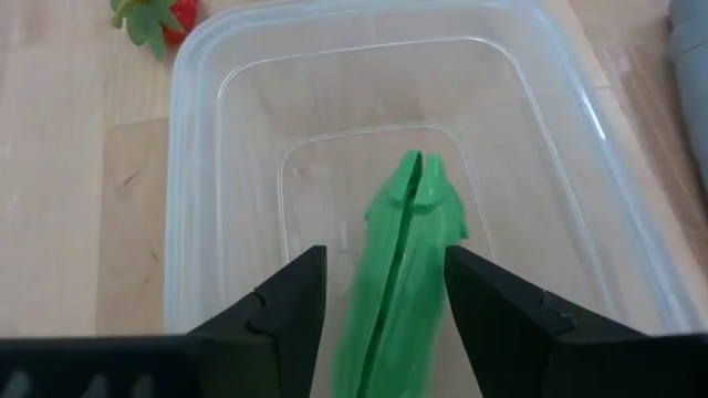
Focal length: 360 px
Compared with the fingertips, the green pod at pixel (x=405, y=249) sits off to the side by 0.005 m to the right.
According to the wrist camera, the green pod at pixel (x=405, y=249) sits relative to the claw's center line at 0.003 m up.
